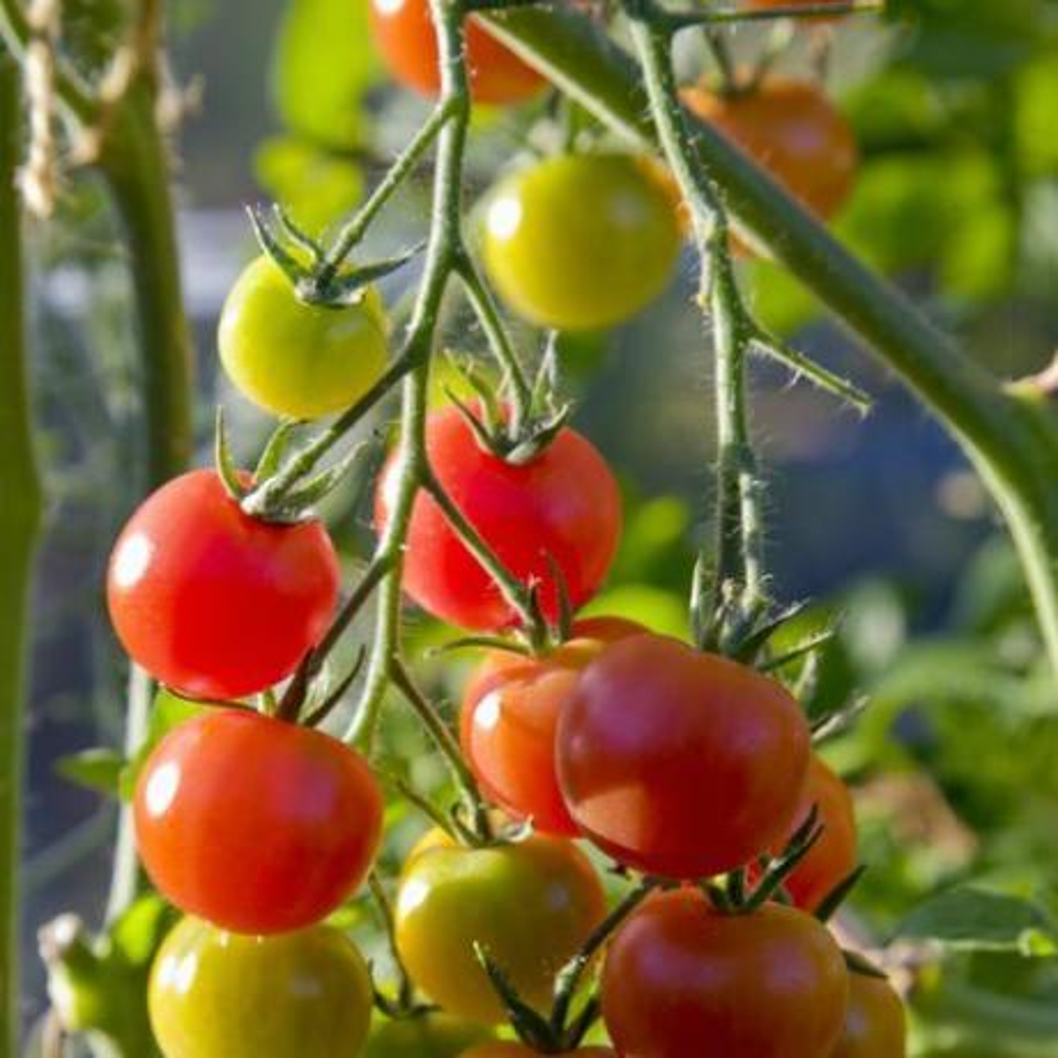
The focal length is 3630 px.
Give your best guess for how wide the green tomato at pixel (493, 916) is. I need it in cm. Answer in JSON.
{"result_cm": 2.9}
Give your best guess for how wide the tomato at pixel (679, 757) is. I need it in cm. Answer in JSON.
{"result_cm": 3.2}
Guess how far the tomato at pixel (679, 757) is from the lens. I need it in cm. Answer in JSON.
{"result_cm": 45.8}
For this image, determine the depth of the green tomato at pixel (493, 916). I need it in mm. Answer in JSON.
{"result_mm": 500}
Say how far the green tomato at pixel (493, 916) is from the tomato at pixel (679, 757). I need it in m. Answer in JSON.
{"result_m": 0.055}
